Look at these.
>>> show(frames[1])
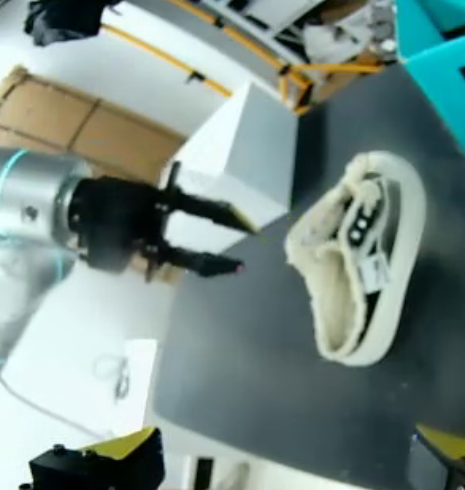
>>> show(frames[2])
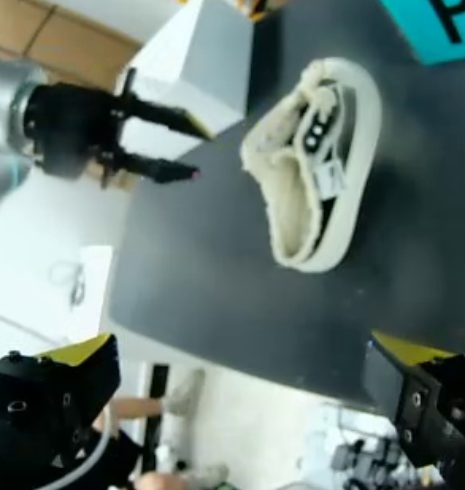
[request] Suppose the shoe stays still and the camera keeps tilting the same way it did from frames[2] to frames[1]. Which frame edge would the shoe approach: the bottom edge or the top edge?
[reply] the bottom edge
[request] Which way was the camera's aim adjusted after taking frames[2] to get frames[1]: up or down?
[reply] up
